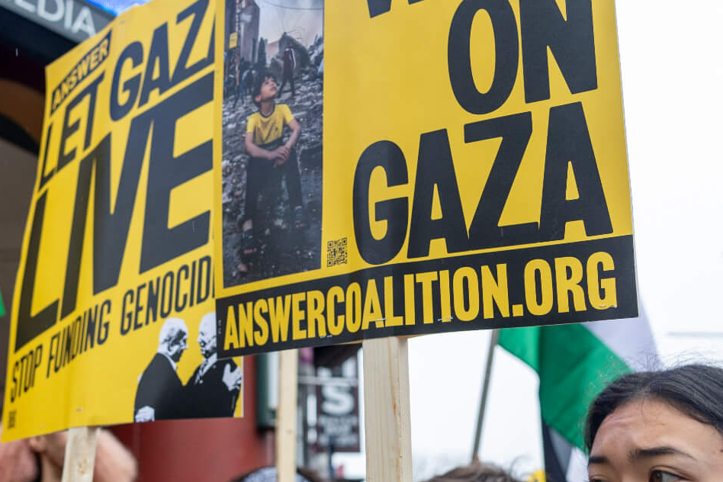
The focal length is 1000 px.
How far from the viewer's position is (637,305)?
1.29 m

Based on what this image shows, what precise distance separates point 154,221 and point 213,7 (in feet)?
1.69

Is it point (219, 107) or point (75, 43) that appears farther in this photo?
point (75, 43)

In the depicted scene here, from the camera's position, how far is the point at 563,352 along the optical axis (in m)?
4.28

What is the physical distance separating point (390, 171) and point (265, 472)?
216 centimetres

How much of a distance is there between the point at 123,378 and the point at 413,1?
3.51 feet

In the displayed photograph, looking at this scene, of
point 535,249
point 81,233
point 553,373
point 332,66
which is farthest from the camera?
point 553,373

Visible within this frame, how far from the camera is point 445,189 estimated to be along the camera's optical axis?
153cm

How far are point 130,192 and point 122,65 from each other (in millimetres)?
372

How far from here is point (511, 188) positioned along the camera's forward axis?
1.48m

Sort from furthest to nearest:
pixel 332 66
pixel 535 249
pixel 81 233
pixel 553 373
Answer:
1. pixel 553 373
2. pixel 81 233
3. pixel 332 66
4. pixel 535 249

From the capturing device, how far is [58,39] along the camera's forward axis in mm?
4827

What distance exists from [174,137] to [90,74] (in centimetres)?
49

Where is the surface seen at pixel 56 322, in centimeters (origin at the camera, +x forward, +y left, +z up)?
(249, 78, -21)

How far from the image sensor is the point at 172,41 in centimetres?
242

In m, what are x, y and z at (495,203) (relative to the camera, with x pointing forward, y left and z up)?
(1.48, -0.19, 0.05)

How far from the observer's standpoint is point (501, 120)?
59.7 inches

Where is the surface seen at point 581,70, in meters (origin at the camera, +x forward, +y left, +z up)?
(1.48, -0.31, 0.24)

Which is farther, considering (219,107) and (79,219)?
(79,219)

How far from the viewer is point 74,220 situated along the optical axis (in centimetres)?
255

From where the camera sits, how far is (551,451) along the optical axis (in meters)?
4.19

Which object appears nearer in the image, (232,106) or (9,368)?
(232,106)

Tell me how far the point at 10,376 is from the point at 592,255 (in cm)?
184
